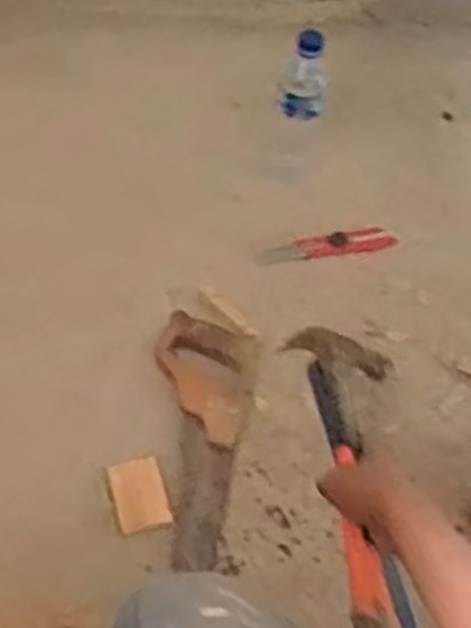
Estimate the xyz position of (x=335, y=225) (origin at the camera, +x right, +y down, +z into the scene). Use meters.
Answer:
(0.133, -0.118, 1.179)

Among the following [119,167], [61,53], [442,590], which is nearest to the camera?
[442,590]

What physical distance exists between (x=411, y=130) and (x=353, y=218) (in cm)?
19.5

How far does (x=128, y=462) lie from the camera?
935mm

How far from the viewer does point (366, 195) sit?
1.207 meters

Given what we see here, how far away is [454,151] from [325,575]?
66.1 centimetres

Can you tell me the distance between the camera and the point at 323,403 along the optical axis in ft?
2.907

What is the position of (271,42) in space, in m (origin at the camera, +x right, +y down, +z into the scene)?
(0.059, -0.434, 1.382)

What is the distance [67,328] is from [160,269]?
0.143 m

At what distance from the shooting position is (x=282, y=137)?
124.6 cm

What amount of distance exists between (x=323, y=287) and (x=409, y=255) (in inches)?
5.06

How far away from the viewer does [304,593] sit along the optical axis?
2.927 feet

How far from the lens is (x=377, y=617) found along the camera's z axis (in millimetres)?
697

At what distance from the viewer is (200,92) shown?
4.308 ft

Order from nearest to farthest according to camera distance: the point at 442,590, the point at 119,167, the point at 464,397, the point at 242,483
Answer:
the point at 442,590 → the point at 242,483 → the point at 464,397 → the point at 119,167

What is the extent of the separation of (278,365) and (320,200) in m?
0.275

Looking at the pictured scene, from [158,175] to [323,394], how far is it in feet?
1.504

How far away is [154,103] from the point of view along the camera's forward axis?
1.296m

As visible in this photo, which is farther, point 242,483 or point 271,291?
point 271,291

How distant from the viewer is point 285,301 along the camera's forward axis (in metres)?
1.109

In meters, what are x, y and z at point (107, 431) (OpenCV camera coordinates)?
(-0.139, 0.125, 0.955)

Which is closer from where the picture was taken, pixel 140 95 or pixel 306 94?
pixel 306 94
